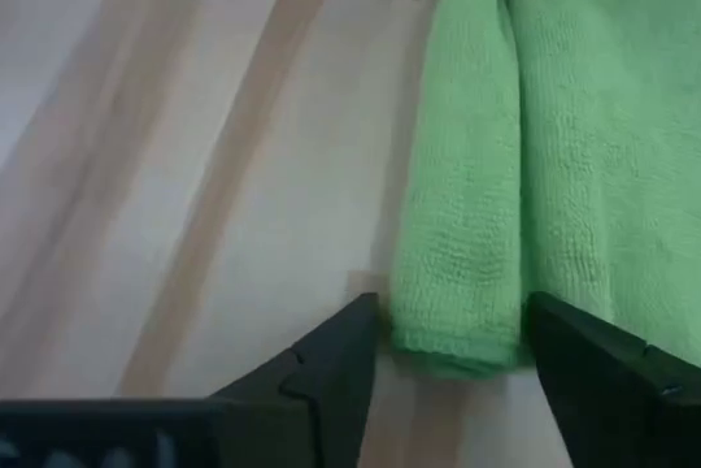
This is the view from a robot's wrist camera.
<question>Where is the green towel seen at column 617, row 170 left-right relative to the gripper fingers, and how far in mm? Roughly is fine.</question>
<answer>right by 52 millimetres</answer>
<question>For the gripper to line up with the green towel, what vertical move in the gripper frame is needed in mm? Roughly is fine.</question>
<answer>up by 29 millimetres</answer>
